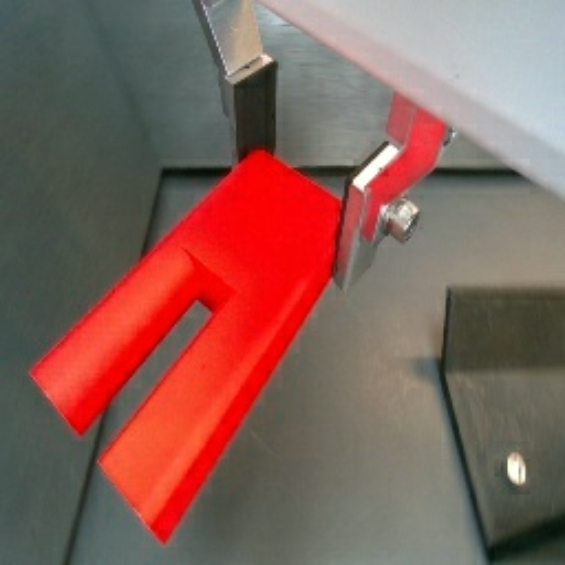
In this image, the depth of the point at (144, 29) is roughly 28.7 centimetres.
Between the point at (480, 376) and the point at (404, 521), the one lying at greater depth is the point at (480, 376).
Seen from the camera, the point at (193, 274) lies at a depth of 12.3 centimetres.
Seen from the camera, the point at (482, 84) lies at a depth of 5.8 centimetres.
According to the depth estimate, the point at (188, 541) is 17.4 centimetres from the camera.
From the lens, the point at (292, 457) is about 19.5 centimetres away.
